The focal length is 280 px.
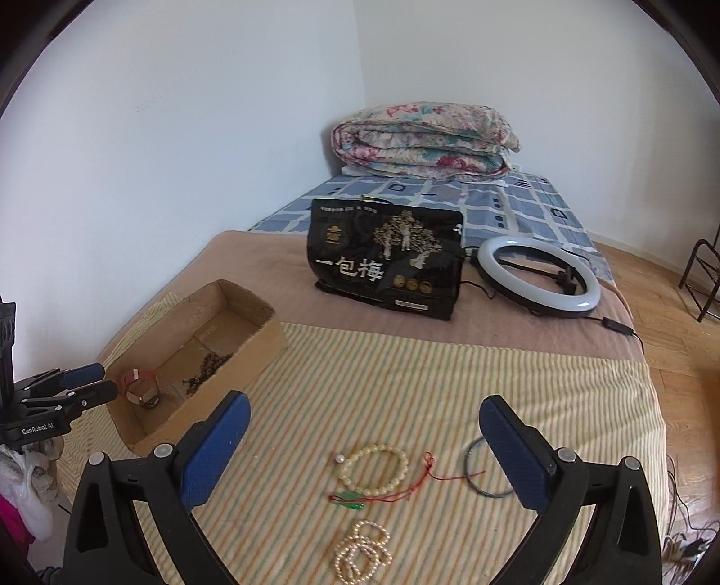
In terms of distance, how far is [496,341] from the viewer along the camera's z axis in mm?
341

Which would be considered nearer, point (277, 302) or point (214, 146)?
point (277, 302)

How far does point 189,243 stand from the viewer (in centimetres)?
59.3

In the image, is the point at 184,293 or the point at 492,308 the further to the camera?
the point at 184,293

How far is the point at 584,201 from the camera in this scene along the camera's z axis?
1.08m

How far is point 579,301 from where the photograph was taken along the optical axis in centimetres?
33.2

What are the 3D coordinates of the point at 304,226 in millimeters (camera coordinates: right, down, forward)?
(-153, -229, 703)

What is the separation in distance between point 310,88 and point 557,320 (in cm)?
113.5

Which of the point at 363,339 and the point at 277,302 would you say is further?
the point at 277,302

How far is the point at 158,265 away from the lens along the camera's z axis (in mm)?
521

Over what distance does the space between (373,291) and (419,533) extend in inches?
12.51

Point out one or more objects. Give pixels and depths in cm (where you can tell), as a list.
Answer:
- pearl strand [362,554]
- red cord [428,477]
- bead bracelet [374,468]
- striped cloth [405,383]: 30.7 cm

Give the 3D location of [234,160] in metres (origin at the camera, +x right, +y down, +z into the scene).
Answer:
(-0.365, -0.436, 0.645)

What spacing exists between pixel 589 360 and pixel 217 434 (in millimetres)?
417

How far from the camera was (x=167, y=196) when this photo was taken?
1.616 ft

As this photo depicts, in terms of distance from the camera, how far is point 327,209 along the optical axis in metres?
0.40

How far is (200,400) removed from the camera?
0.25 m

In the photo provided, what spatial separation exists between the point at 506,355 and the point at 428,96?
143.4 centimetres
